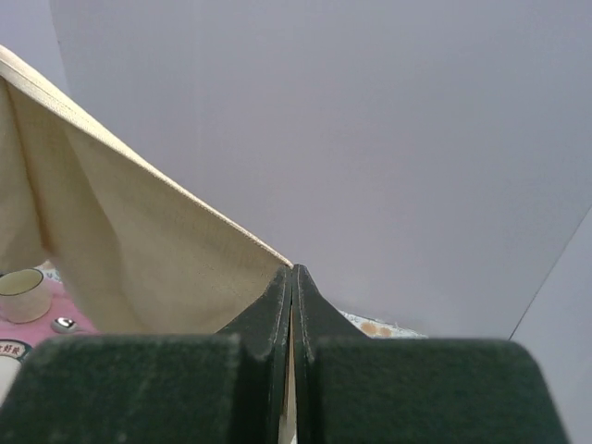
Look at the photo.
| depth of the spot at (x=394, y=169) | 73.6 cm |
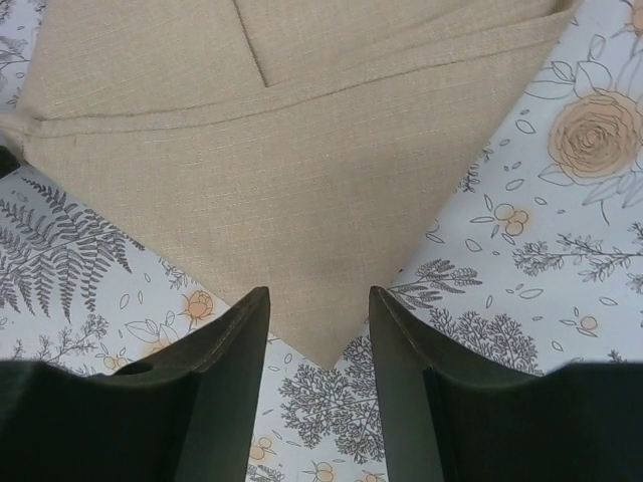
| depth of the spot at (x=91, y=371) | 27.9 cm |
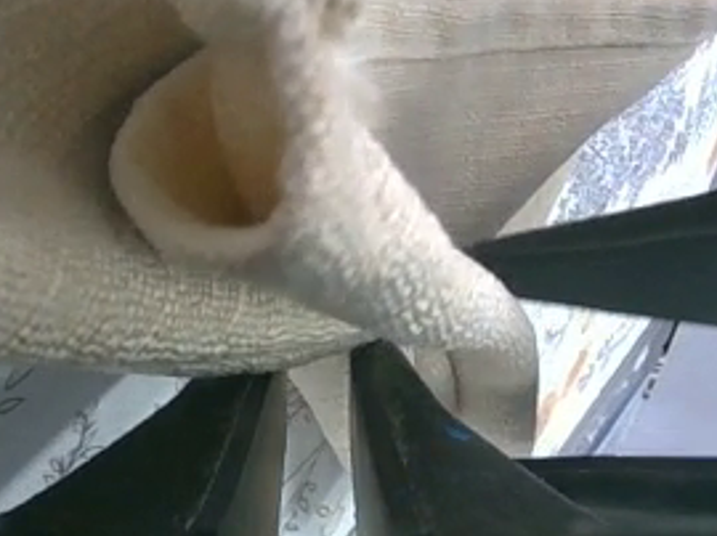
| depth of the spot at (x=11, y=492) | 13.4 cm |
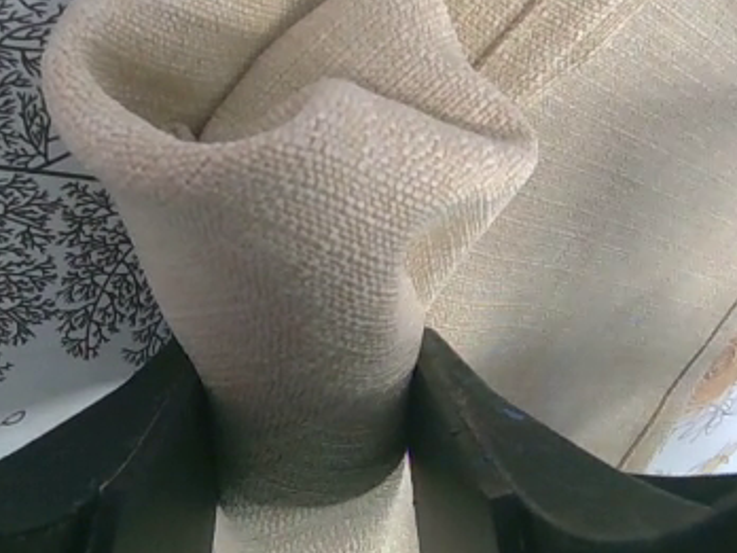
| depth of the spot at (x=409, y=60) | 11.4 cm |
